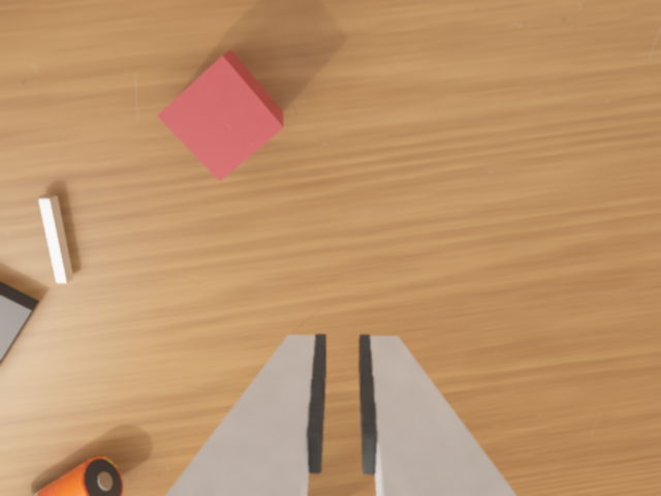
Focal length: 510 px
Q1. How far back is the surface at (555, 454) relative to the block at (223, 116), as seen by the camera?
A1. 12.2 cm

Q2. camera to the surface at (157, 141) distance pls
A2. 19.7 cm

Q3. Is the surface at (241, 29) more than 9 cm from where the picture was taken?
A3. Yes

Q4. The surface at (580, 137) — depth?
A4. 21.1 cm

